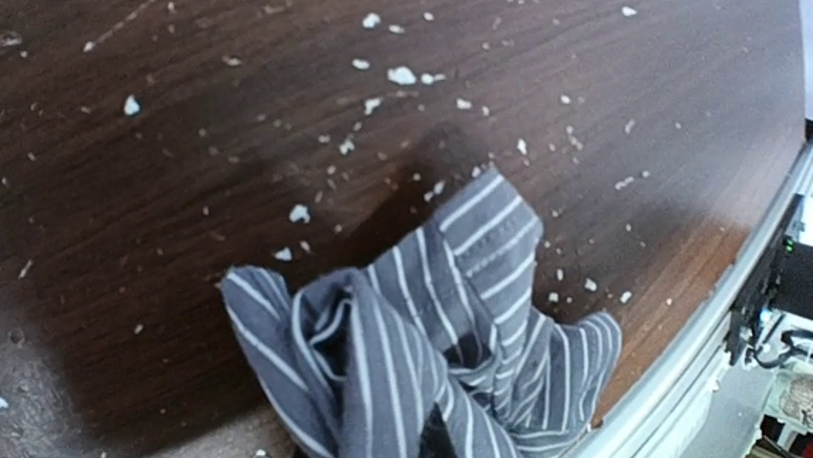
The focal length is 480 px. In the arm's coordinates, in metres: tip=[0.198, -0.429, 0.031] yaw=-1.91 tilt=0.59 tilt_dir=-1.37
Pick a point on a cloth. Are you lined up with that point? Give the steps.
Cloth: at (353, 356)
Going straight down, the gripper lands at: (330, 372)
Offset right in the picture: about -0.008 m (measured parallel to the ground, though from here the point appears right of the landing spot)
Offset up in the picture: about 0.022 m
Picture right, in the arm's axes = (cos(yaw), sin(yaw)) = (cos(-1.91), sin(-1.91)) = (-0.333, -0.943)
Picture up, in the arm's axes = (-sin(yaw), cos(yaw)) = (0.943, -0.333)
Move = offset right * picture right + offset up * picture up = -0.008 * (-0.333, -0.943) + 0.022 * (0.943, -0.333) = (0.023, 0.000) m
Target = tip + move = (0.198, -0.429) + (0.023, 0.000) = (0.221, -0.429) m
Length of the move = sqrt(0.023^2 + 0.000^2) = 0.023 m
Lined up (within 0.02 m)? 0.023 >= 0.02, so no
